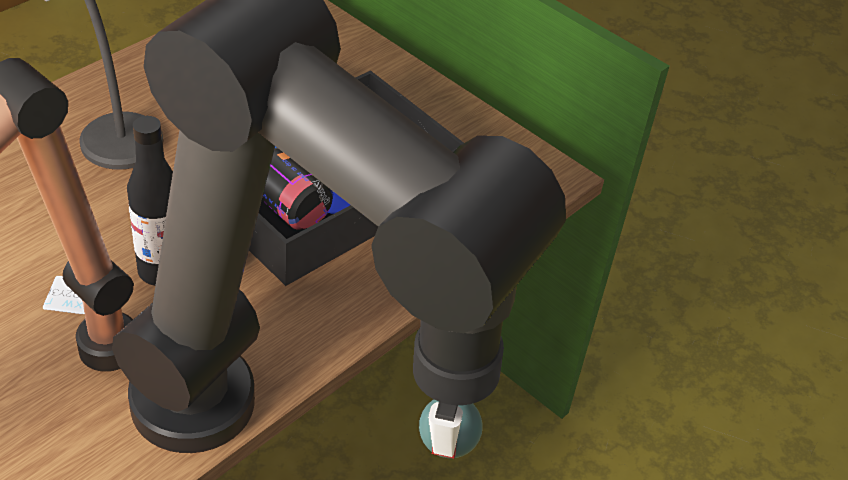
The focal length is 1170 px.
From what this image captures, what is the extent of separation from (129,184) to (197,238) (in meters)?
0.339

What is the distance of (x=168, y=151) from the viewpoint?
1596 millimetres

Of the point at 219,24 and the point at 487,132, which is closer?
the point at 219,24

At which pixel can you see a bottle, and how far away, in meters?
(148, 196), 1.322 meters

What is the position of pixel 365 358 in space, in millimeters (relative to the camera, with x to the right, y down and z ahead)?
(-69, 140, 1383)

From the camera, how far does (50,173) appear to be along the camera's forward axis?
1099 mm

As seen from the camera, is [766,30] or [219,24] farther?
[766,30]

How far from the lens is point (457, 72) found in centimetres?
183.7

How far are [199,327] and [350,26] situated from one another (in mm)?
823

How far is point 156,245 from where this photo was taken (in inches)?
54.07

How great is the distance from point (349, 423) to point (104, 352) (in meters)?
0.804

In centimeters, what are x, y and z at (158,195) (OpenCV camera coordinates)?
(-30.1, -5.0, 132.4)

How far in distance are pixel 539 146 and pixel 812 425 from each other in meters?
0.857

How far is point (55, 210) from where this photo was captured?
44.91 inches

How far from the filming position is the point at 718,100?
2.800 meters

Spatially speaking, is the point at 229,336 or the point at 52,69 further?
the point at 52,69

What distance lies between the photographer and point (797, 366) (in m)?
2.230

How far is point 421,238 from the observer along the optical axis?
2.708ft
